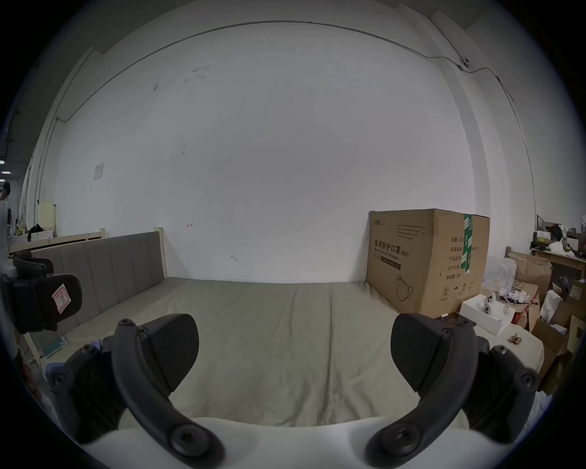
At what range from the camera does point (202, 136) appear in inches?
40.11

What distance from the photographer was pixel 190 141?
40.06 inches

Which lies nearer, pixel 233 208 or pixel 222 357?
pixel 222 357

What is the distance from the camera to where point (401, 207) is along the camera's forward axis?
3.651ft

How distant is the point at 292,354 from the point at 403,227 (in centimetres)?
73.4

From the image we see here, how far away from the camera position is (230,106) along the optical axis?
100.3 centimetres

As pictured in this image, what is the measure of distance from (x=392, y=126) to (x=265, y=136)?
981mm

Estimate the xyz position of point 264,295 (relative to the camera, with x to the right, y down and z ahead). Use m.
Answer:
(-0.158, 0.339, 0.921)

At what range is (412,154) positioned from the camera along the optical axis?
42.16 inches

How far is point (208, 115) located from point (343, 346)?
5.225ft

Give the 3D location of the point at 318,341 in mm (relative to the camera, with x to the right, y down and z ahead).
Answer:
(88, 377, 533)

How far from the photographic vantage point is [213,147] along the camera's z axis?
1.03 m

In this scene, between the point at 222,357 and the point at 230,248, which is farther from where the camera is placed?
the point at 230,248

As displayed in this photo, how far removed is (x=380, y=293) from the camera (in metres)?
0.93

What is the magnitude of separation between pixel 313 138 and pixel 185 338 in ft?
4.03

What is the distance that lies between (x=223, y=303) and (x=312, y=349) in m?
0.51

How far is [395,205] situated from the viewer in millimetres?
1112

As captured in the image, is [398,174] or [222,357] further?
[398,174]

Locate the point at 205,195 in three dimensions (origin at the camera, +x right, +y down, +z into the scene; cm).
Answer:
(-59.3, -26.7, 106.6)

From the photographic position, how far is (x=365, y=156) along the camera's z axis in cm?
107.2

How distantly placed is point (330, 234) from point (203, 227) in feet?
2.85
